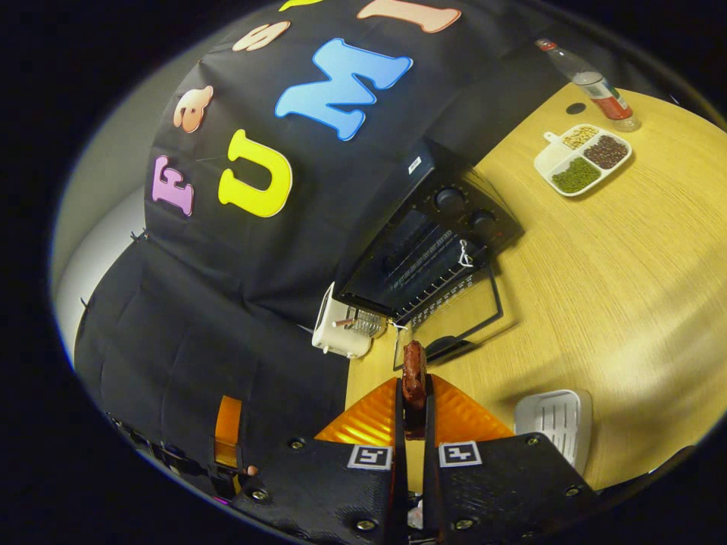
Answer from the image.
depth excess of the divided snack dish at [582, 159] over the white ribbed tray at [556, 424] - 7.5 centimeters
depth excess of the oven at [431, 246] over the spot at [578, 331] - 29.6 centimeters
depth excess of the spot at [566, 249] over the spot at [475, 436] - 15.7 centimeters
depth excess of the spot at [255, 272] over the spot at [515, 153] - 61.6 centimeters
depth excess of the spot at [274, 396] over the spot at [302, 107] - 59.1 centimeters
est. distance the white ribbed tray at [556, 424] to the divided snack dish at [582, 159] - 38.9 centimeters
